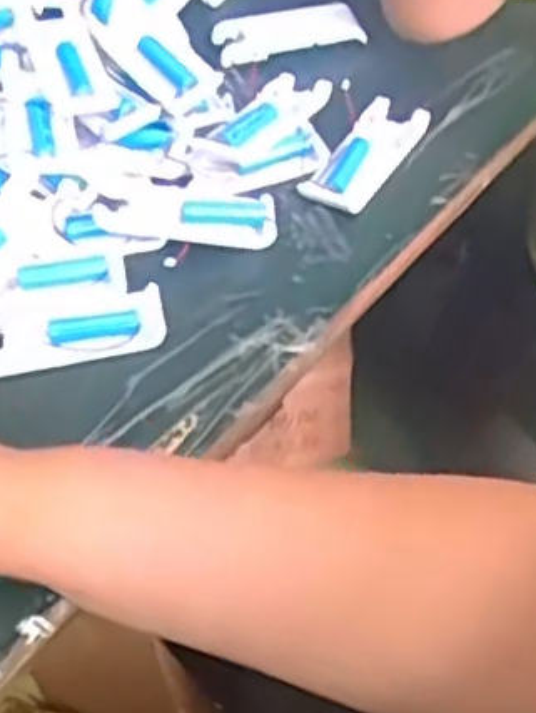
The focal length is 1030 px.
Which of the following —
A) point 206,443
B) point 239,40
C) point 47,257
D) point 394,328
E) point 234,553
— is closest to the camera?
point 234,553

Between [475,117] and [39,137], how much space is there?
0.276 meters

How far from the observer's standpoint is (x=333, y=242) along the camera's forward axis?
60.9 cm

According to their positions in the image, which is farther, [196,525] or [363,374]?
[363,374]

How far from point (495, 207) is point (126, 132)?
0.777 metres

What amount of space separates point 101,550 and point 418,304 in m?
1.006

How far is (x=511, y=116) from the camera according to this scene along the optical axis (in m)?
0.694

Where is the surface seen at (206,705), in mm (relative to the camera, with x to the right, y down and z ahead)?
(-38, 217, 631)

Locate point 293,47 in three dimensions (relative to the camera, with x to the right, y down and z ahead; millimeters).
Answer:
(18, -214, 730)

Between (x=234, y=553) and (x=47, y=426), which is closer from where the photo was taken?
(x=234, y=553)

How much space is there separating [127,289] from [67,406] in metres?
0.080

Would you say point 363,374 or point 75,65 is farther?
point 363,374

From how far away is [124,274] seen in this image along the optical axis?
598 millimetres

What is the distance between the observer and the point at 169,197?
0.618 meters

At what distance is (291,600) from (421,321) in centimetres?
100.0

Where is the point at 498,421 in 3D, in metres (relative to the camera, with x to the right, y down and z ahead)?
(0.324, 0.092, 1.428)

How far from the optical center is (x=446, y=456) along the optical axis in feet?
4.688

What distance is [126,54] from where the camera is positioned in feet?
2.179

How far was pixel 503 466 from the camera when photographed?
1.434m

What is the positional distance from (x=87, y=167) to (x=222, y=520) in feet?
0.883

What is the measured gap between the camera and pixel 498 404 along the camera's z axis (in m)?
1.424

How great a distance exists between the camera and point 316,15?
0.728 meters

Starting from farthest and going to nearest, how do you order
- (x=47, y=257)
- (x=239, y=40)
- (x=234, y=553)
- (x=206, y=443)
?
(x=239, y=40) → (x=47, y=257) → (x=206, y=443) → (x=234, y=553)
